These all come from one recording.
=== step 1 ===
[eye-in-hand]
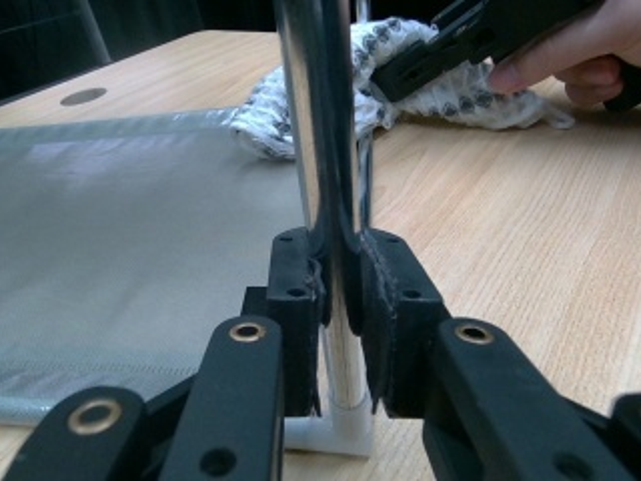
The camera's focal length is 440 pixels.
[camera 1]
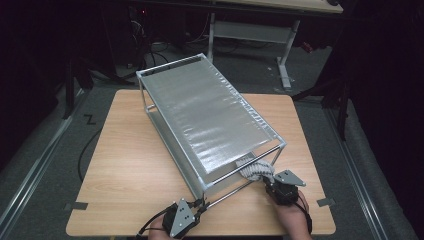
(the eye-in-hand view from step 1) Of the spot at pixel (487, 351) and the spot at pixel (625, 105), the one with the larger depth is the spot at pixel (625, 105).
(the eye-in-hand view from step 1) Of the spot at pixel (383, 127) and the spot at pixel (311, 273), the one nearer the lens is the spot at pixel (311, 273).
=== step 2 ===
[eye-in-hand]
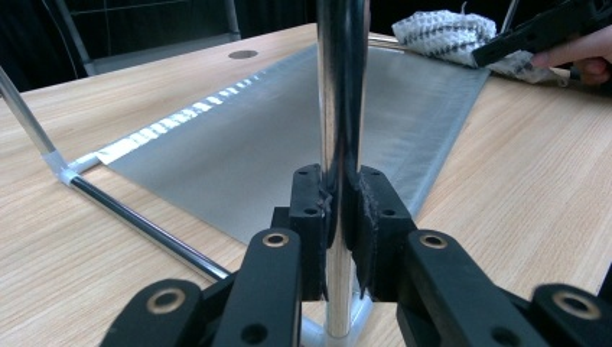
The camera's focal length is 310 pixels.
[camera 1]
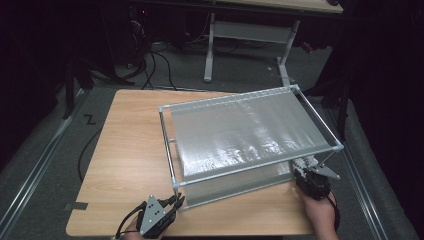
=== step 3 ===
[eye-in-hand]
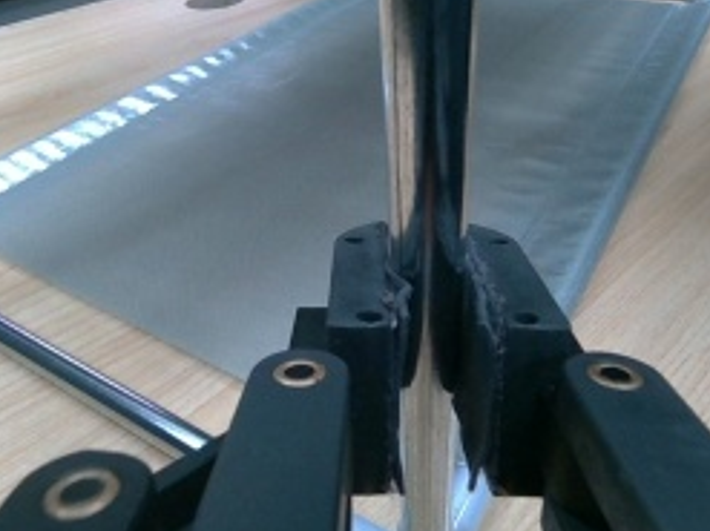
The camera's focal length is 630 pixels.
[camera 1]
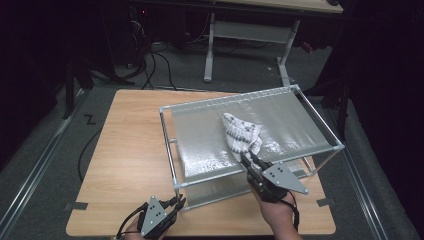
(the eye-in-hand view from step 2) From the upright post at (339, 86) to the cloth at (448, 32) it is 454 millimeters.
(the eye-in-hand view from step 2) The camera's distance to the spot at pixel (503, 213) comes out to 211 millimeters.
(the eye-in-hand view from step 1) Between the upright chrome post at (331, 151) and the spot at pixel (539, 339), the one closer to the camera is the upright chrome post at (331, 151).
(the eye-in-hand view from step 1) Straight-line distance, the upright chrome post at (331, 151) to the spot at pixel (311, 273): 24 millimeters.
